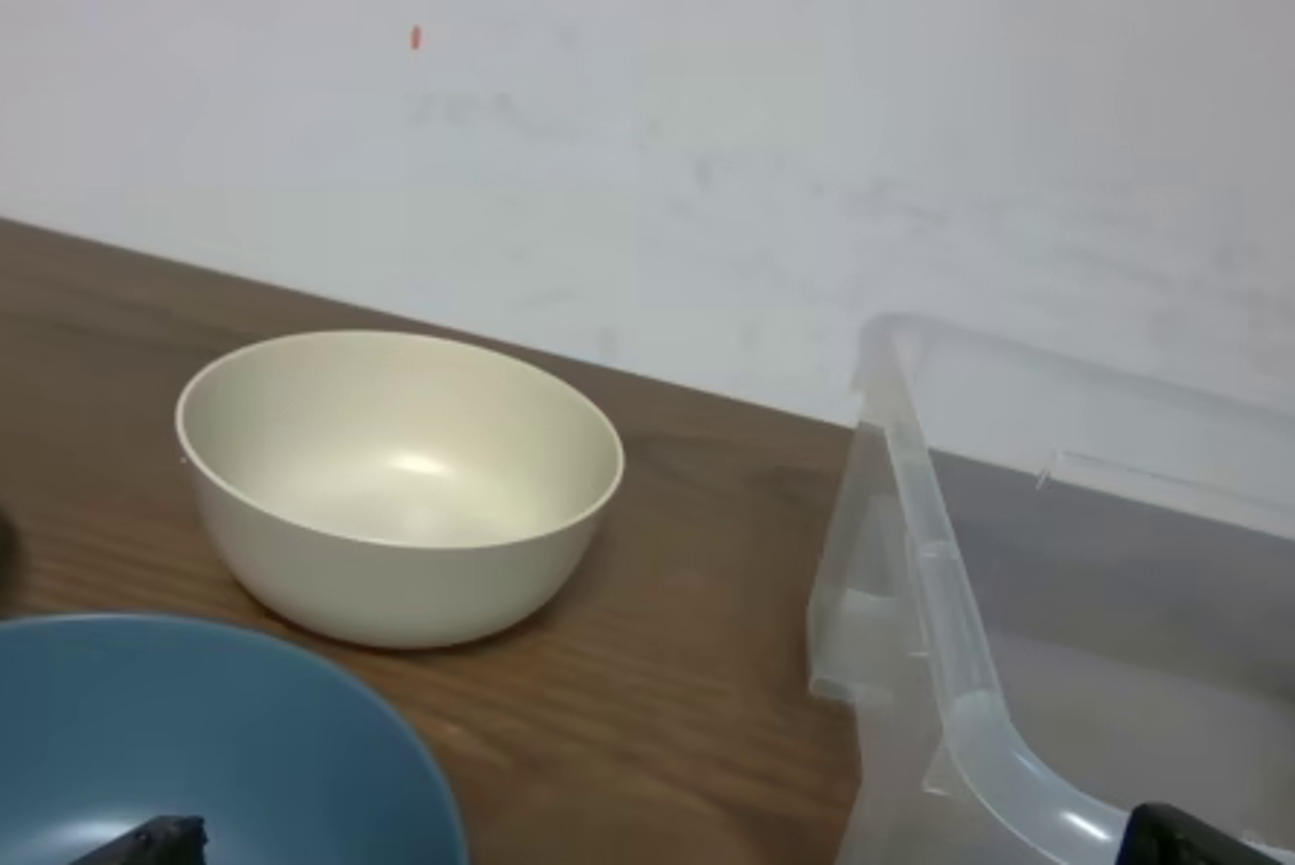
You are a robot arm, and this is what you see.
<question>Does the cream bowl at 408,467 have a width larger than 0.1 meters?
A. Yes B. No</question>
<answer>A</answer>
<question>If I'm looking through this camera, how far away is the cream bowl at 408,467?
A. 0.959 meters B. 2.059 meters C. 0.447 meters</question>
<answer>C</answer>
